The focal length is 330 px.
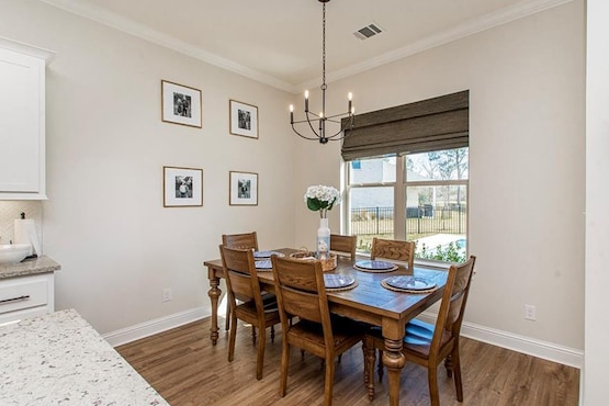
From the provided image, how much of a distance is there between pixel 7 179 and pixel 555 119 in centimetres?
395

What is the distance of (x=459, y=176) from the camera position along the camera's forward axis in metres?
3.13

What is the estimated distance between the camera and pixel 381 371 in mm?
2353

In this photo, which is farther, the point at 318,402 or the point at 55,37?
the point at 55,37

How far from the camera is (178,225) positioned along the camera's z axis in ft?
11.2

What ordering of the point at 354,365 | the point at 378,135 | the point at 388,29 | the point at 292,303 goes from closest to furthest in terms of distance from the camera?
the point at 292,303 < the point at 354,365 < the point at 388,29 < the point at 378,135

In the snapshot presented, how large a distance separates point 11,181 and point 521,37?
13.0ft

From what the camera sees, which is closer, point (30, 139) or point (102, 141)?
point (30, 139)

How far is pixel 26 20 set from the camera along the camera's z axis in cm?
260

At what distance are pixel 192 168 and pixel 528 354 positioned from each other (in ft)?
11.6

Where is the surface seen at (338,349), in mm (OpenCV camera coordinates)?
(204, 870, 1917)

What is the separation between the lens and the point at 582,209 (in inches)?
92.8

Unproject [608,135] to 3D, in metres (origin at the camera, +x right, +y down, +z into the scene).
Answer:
(1.60, -0.35, 1.67)

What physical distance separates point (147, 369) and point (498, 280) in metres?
2.98

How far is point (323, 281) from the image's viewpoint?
1.80m

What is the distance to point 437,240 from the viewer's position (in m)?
3.28

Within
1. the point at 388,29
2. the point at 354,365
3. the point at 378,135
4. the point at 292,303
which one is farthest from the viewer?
the point at 378,135

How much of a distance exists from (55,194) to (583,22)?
4.24m

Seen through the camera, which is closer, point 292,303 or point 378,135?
point 292,303

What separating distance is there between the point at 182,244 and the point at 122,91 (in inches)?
59.8

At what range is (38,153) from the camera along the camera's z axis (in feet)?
7.78

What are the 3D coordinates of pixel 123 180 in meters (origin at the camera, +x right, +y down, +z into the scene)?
(-1.63, -0.20, 3.05)

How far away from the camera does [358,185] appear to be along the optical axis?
3.98 m
